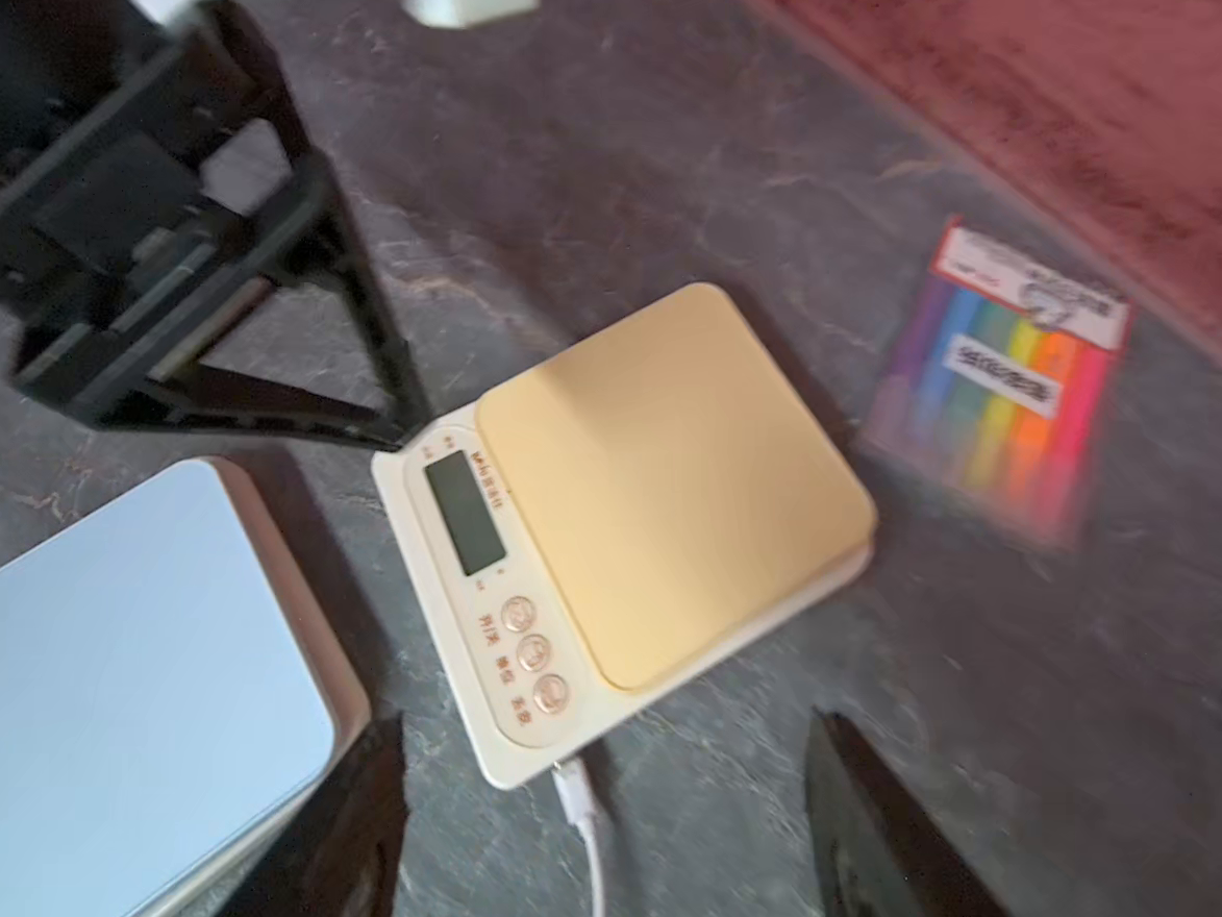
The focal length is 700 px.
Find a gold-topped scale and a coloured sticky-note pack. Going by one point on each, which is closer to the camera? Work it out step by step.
Gold-topped scale: pixel (669, 489), depth ≈ 28.2 cm
Coloured sticky-note pack: pixel (1005, 392), depth ≈ 32.1 cm
Depths: 28.2 < 32.1
Answer: gold-topped scale
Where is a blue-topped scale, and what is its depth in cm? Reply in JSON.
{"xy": [85, 694], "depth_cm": 24.3}
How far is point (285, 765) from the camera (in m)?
0.237
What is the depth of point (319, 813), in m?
0.076
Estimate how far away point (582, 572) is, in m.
0.270
